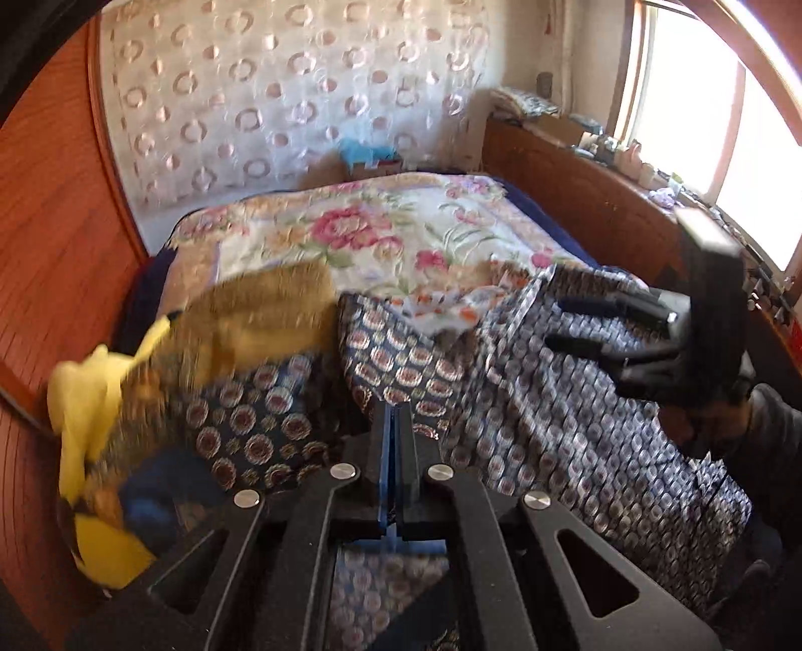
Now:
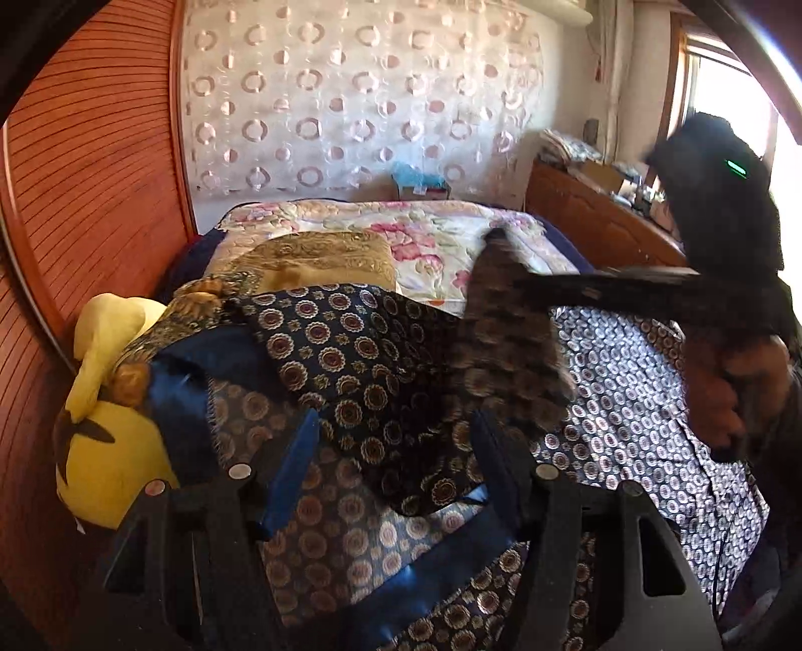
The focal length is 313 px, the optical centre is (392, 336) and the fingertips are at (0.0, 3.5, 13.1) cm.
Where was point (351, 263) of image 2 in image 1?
[286, 318]
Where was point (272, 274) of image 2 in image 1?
[209, 351]
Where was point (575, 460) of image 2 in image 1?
[552, 491]
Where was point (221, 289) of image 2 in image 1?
[160, 380]
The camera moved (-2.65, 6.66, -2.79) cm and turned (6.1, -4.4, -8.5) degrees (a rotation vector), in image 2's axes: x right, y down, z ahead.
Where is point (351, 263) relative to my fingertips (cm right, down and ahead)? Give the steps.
In image 1: (286, 318)
Lens distortion: small
Corrected for the turn = (286, 318) rotated by (-6.1, 4.4, 8.5) degrees = (314, 338)
Shift in y = 338 - 263 = 75 px
Pixels from centre = 338 - 336 = 2 px
Depth = (focal length · move down - pixels from centre · move ahead) / shift = (313 · 6.66 - 2 · (-2.79)) / 75 = (2084.58 - (-5.58)) / 75 = 2090.16 / 75 = 27.9 cm
Right of the camera ≈ -3.8 cm
Down from the camera ≈ -6.7 cm
From the fingertips = (right, down, depth) - fingertips = (-3.8, -6.7, 27.9) - (0.0, 3.5, 13.1) = (-3.8, -10.2, 14.8) cm
Between the fingers? no
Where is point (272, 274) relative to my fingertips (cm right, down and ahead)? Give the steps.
In image 1: (209, 351)
Lens distortion: noticeable, but triangulation still works here
Corrected for the turn = (209, 351) rotated by (-6.1, 4.4, 8.5) degrees = (236, 359)
Shift in y = 359 - 274 = 85 px
Pixels from centre = 359 - 336 = 23 px
Depth = (focal length · move down - pixels from centre · move ahead) / shift = (313 · 6.66 - 23 · (-2.79)) / 85 = (2084.58 - (-64.17)) / 85 = 2148.75 / 85 = 25.3 cm
Right of the camera ≈ -10.3 cm
Down from the camera ≈ -5.4 cm
From the fingertips = (right, down, depth) - fingertips = (-10.3, -5.4, 25.3) - (0.0, 3.5, 13.1) = (-10.3, -8.9, 12.2) cm
Between the fingers? no
